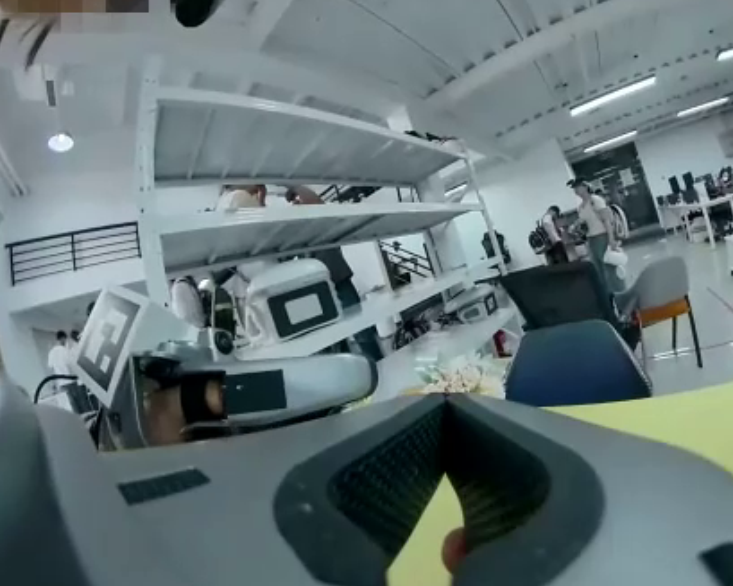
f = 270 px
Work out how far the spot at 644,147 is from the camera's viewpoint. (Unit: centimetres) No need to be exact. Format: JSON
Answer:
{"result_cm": 287}
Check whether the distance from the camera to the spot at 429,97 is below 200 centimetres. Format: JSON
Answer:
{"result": false}
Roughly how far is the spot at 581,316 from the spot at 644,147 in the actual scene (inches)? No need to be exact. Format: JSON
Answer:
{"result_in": 213}
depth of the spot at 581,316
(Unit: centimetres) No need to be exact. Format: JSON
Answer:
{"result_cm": 94}
